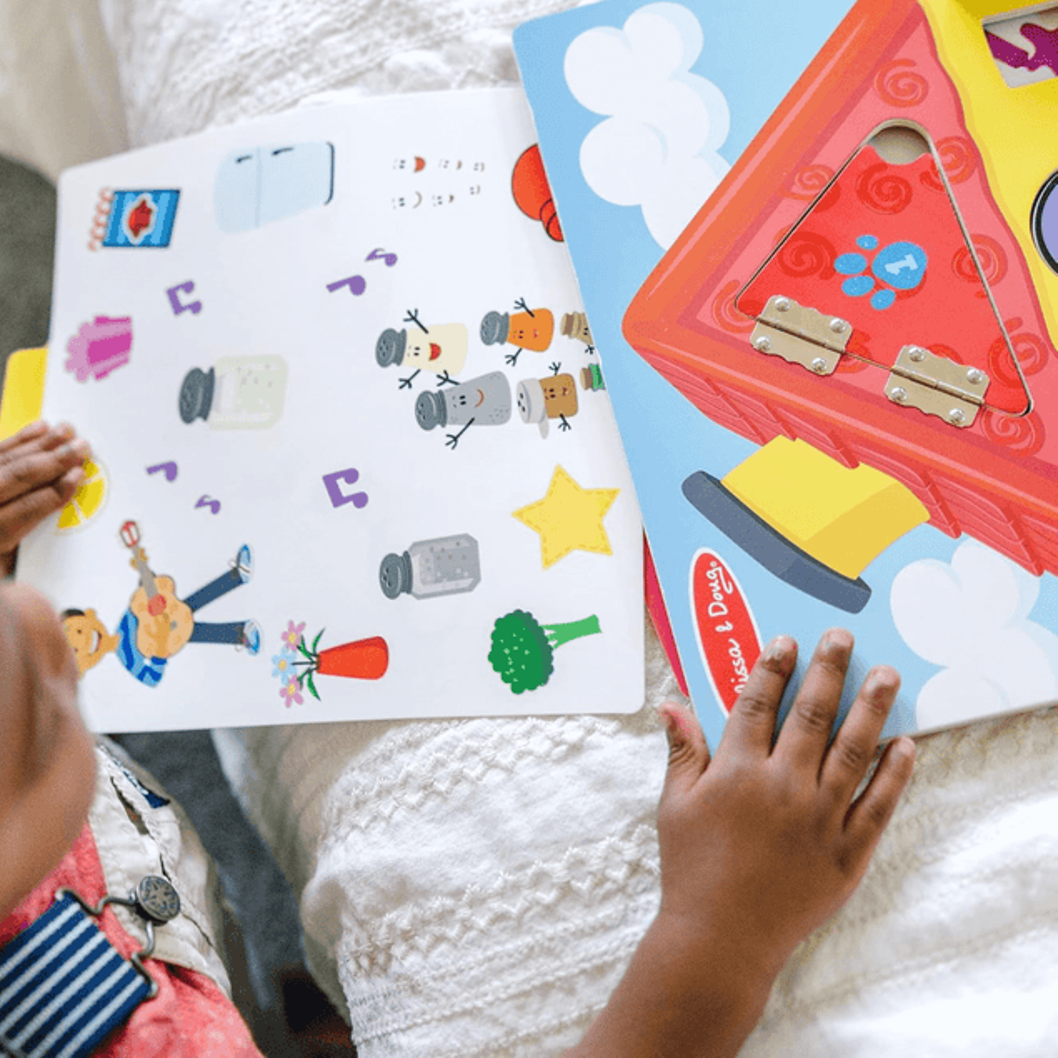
Q1. Depth of the metal overall buckle from the viewer? No need to be exact. Reply in plain English.
A1. Roughly 553mm.

Q2. What's the z-distance of the open activity book at pixel x=334, y=430 from the camera? No need to be exact. Reply in plain English.
A2. About 596mm from the camera.

Q3. Judge whether the spot at x=437, y=543 lies more than 400mm away from the camera.
A3. Yes

Q4. Roughly how far is the metal overall buckle at pixel x=147, y=908 from the open activity book at pixel x=334, y=430 in the actual scene? No need to be exact. Reply in plain English.
A4. Approximately 182mm.

Q5. What distance separates the spot at x=437, y=543 from the spot at x=1015, y=99? No need to be exact. Reply in plain English.
A5. Around 255mm.

